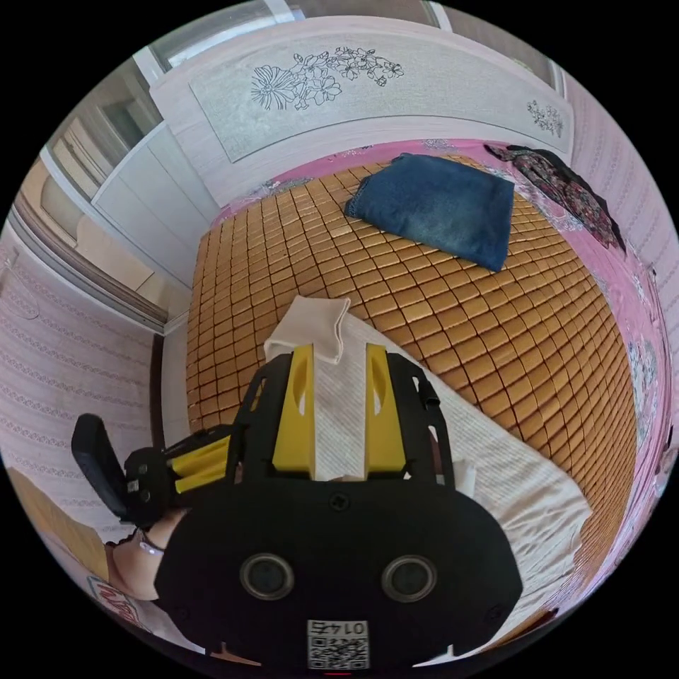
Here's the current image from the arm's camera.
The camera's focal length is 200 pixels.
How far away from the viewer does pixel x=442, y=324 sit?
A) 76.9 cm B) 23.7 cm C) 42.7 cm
B
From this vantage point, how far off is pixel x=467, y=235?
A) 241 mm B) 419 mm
A
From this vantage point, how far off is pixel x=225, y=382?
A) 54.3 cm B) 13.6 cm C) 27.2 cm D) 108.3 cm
C
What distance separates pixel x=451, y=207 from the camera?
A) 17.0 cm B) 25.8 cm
B
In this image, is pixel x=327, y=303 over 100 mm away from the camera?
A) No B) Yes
B
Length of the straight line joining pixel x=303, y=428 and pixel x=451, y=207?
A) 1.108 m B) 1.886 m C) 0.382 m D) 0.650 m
C
